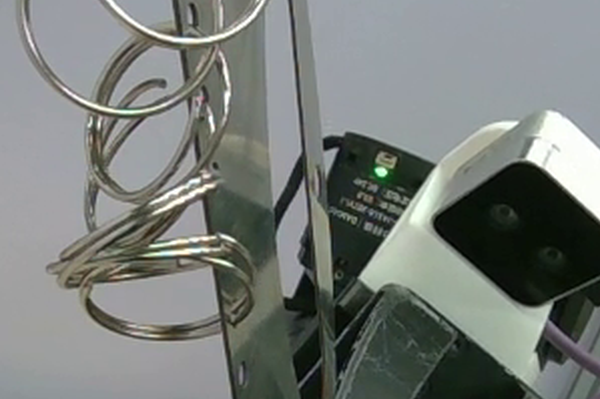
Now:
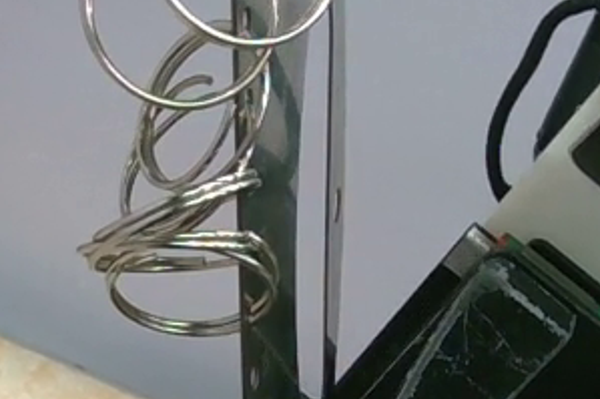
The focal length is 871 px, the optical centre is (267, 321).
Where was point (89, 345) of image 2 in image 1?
out of view
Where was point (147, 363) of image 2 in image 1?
out of view
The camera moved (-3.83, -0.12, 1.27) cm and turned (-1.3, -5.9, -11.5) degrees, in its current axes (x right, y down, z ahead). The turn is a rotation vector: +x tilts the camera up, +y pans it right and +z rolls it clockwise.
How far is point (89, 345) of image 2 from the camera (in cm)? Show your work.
In image 1: out of view, so can't triangulate
Depth by eye ~ 89.0 cm
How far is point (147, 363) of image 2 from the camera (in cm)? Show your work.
In image 1: out of view, so can't triangulate
Depth by eye ~ 87.5 cm
